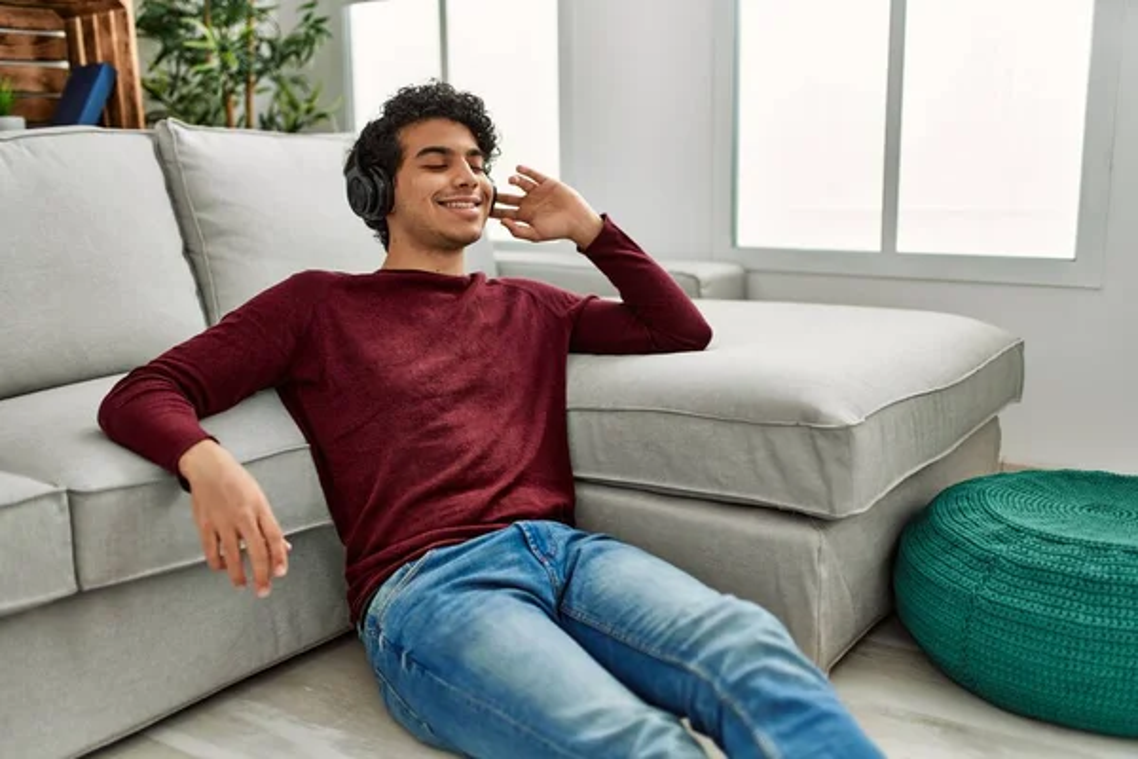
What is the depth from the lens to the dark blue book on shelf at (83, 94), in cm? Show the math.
Opposite edges: (99, 62), (73, 125)
Actual size across the line of sight ≈ 19.3 cm
Size in the image = √((99 − 73)² + (125 − 62)²) = 68 px
Focal length ≈ 1100 px
Distance from the camera = focal length × actual size / size in the image = 1100 × 19.3 / 68 = 312.2 cm
